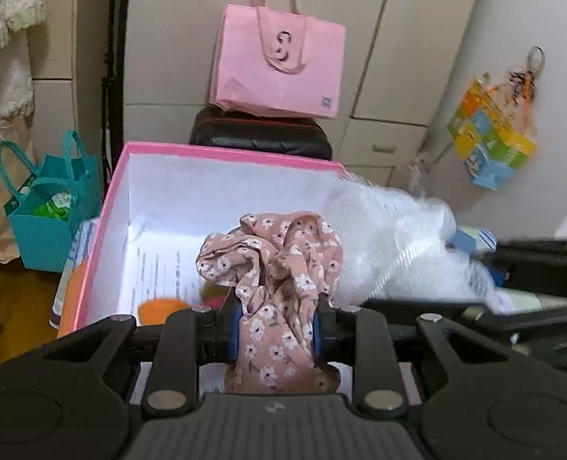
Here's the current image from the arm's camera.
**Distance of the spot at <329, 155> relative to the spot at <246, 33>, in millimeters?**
384 millimeters or so.

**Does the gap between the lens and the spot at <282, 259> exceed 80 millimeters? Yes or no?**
yes

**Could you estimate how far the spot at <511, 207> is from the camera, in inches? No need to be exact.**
Around 36 inches.

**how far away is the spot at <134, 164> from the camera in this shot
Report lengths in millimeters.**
Its depth is about 314 millimeters.

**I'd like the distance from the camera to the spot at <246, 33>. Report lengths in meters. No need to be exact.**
Looks like 0.81 meters.

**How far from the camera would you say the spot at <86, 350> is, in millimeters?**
Looks like 82 millimeters.

